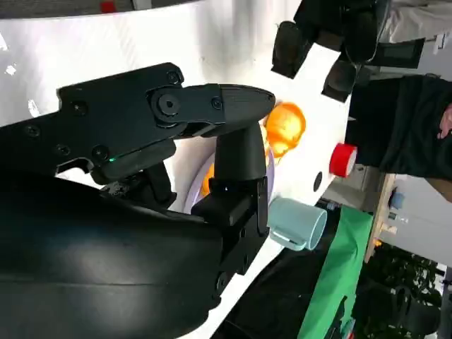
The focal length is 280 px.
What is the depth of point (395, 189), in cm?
224.5
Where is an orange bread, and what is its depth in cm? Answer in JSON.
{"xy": [282, 126], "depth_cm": 42.9}
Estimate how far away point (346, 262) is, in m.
1.052
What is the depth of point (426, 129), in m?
1.029
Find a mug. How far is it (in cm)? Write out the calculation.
Location: (296, 224)
Opposite edges: (287, 247), (301, 203)
Size in the image = √((301 − 287)² + (247 − 203)²) = 46 px
True size ≈ 8.8 cm
Depth = focal length × true size ÷ size in the image = 280 × 8.8 ÷ 46 = 53.6 cm
